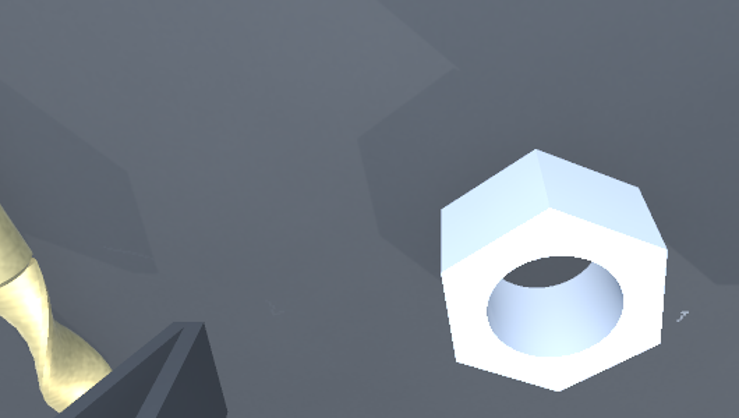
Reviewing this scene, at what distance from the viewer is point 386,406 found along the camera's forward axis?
10.9 centimetres

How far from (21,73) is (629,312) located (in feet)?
0.254

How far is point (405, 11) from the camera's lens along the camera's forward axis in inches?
2.85

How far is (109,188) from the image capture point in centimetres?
8.9

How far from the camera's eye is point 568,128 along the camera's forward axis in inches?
3.07

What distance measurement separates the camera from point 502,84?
76 mm

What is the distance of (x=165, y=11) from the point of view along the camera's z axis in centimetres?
7.5

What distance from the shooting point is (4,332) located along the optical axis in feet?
0.349

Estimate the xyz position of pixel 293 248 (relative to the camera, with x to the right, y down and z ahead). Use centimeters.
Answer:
(-1.0, 0.6, 9.2)

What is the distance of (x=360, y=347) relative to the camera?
0.334 ft

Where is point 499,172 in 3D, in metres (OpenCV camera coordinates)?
(0.017, -0.005, 0.082)
